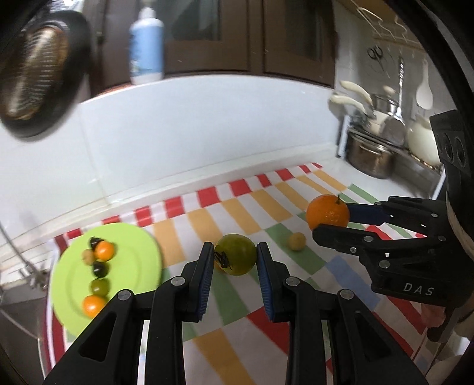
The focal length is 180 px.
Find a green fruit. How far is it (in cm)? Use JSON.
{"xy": [235, 258], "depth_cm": 11.2}
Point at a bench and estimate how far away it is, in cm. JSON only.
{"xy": [266, 165], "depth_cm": 44.2}
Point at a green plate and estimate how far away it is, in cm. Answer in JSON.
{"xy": [130, 261], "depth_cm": 24.2}
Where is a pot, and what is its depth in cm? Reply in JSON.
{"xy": [370, 154], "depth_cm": 44.9}
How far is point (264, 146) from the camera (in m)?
0.43
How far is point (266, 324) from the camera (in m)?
0.18
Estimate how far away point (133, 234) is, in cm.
27.5
